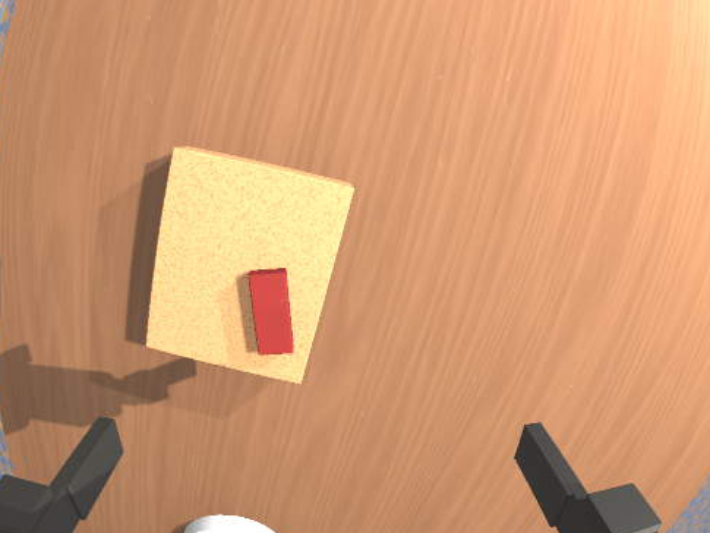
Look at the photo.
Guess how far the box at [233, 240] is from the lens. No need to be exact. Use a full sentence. From the lens, the box at [233, 240] is about 20 cm away.
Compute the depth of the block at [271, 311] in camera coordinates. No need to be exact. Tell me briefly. The depth of the block at [271, 311] is 20 cm.
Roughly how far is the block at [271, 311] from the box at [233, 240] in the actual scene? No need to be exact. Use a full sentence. The direct distance between the block at [271, 311] and the box at [233, 240] works out to 4 cm.
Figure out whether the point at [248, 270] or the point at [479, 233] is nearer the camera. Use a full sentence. Of the point at [248, 270] and the point at [479, 233], the one nearer the lens is the point at [248, 270].
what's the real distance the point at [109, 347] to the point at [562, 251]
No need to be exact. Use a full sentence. In the real scene, the point at [109, 347] and the point at [562, 251] are separated by 30 cm, point to point.
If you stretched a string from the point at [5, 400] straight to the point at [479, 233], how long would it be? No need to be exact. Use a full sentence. The direct distance between the point at [5, 400] and the point at [479, 233] works out to 37 cm.
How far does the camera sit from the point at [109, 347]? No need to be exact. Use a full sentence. Looking through the camera, the point at [109, 347] is about 24 cm away.
